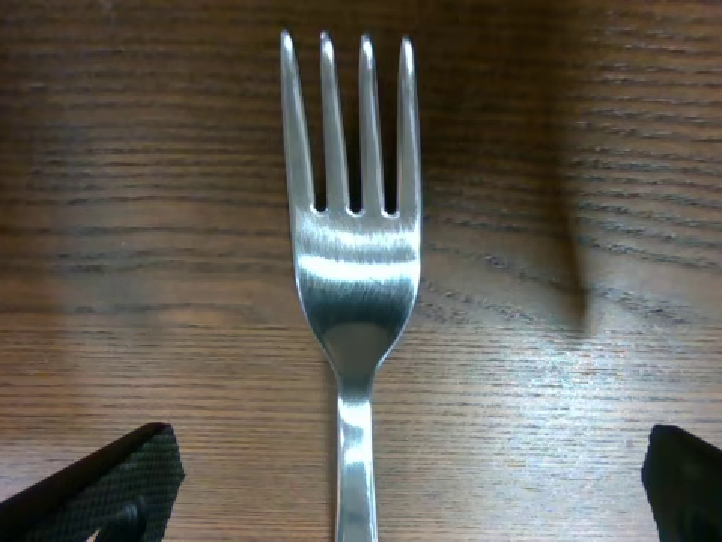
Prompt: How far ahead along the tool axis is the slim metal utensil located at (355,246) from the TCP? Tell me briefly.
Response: Approximately 2.2 centimetres.

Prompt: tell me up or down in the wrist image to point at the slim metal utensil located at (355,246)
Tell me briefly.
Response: Should be up.

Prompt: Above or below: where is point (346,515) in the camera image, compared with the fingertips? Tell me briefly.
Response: In the camera image, point (346,515) is below the fingertips.

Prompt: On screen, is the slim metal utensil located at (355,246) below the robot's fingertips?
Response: No.

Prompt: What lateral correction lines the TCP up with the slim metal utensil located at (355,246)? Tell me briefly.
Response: 1.0 centimetres left.

